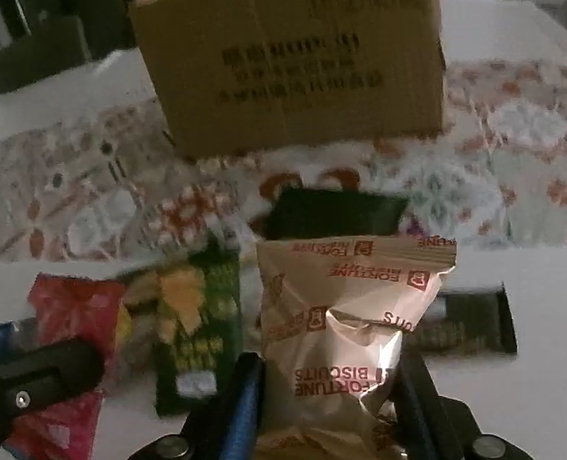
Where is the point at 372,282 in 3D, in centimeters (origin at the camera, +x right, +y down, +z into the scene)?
(2.3, 1.4, 11.4)

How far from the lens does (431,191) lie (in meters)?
0.288

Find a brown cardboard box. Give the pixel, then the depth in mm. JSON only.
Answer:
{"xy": [302, 48], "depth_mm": 299}

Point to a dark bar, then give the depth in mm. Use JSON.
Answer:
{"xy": [473, 322], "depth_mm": 195}

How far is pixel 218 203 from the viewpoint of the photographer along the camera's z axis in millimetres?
332

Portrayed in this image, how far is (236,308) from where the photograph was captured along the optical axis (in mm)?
225

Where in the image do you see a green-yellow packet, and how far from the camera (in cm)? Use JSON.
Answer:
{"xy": [199, 325], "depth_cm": 22.0}

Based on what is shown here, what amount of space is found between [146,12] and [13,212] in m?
0.273

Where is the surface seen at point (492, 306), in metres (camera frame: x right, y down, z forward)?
(0.103, 0.038, 0.199)

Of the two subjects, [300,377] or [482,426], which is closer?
[300,377]

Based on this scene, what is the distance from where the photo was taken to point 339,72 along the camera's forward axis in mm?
309

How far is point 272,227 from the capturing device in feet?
0.936

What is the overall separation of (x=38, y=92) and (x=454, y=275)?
0.905 m

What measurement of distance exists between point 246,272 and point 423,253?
0.523ft

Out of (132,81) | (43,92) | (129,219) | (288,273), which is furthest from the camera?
(43,92)

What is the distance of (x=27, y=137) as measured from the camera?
0.598 m

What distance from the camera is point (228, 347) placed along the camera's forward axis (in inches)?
8.30

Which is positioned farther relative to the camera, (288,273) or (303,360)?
(288,273)

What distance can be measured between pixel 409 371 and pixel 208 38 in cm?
28.5

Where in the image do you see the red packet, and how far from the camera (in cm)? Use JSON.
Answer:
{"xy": [74, 318], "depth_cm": 15.3}

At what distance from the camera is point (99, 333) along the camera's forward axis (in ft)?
0.494

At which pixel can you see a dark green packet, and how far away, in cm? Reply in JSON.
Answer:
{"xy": [337, 211], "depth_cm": 27.8}
